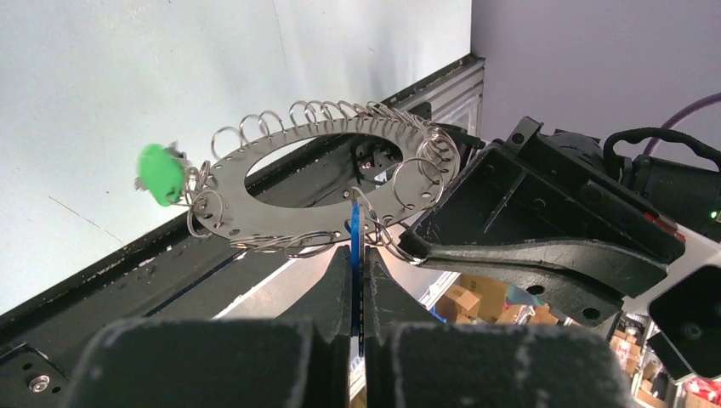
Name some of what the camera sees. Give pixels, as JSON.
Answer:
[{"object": "green key", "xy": [160, 174]}, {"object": "blue key", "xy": [354, 225]}]

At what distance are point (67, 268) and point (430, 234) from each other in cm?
34.3

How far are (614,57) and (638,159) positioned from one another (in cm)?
49.5

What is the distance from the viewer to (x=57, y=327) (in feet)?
1.079

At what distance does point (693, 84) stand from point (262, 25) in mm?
638

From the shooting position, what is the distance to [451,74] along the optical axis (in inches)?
27.54

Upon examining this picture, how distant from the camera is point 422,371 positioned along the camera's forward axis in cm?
3.1

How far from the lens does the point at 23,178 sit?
0.282m

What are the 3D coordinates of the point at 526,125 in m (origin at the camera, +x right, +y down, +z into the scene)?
(0.084, -0.041, 0.187)

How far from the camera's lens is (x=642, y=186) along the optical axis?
0.229 m

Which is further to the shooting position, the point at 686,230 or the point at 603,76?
the point at 603,76

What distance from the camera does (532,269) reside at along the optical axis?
0.170m

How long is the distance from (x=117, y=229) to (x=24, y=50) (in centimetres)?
15.8

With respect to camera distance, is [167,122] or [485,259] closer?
[485,259]

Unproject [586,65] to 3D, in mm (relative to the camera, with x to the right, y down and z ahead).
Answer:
(396, -248, 644)

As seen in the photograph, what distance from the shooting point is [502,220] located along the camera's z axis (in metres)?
0.172

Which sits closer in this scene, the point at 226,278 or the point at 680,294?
the point at 680,294

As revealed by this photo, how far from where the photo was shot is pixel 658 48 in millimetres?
567
